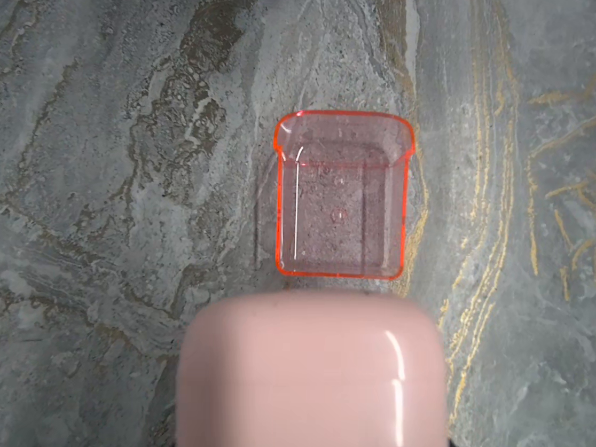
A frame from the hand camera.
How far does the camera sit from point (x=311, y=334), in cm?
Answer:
6.4 centimetres
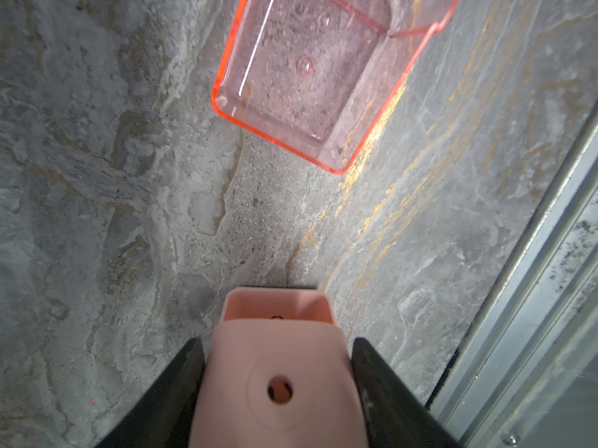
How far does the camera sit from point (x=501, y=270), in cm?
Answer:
15.8 centimetres
